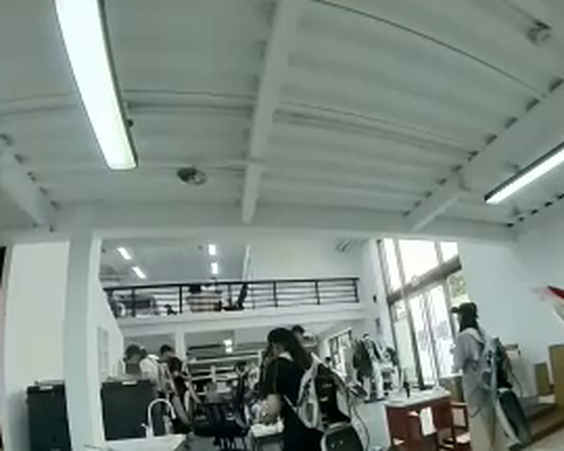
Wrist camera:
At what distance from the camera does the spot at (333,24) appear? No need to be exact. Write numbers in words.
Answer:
One hundred sixty-four centimetres.
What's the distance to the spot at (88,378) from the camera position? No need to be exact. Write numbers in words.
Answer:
Two hundred thirty-seven centimetres.
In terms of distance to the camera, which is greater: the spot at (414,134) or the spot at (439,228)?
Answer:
The spot at (439,228).
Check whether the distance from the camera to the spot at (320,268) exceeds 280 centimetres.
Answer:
Yes.
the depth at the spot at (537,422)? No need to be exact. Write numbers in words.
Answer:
Two hundred thirty-one centimetres.
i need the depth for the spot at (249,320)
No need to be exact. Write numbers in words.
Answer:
Five hundred twenty-nine centimetres.
